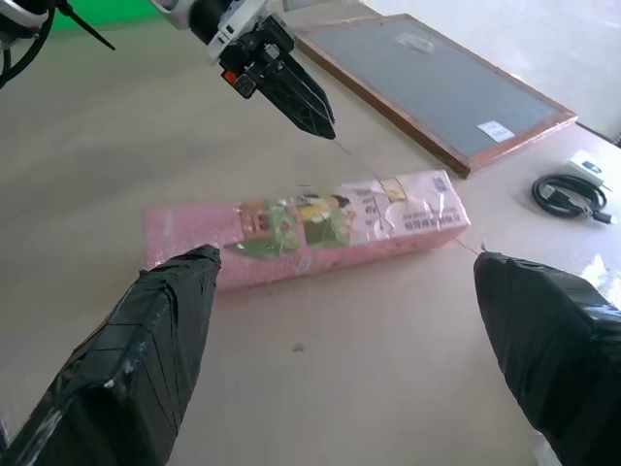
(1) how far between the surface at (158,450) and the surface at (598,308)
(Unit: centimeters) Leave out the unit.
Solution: 7.9
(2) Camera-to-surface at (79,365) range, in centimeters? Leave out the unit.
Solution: 5.6
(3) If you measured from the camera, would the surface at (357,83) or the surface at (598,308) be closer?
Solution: surface at (598,308)
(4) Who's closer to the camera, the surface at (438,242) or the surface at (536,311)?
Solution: surface at (536,311)
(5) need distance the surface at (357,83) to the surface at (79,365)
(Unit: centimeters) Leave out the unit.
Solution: 50.5
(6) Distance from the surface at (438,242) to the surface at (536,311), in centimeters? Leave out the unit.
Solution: 26.2
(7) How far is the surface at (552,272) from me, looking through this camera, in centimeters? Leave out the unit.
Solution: 7.8
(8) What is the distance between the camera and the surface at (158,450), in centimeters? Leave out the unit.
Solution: 6.4
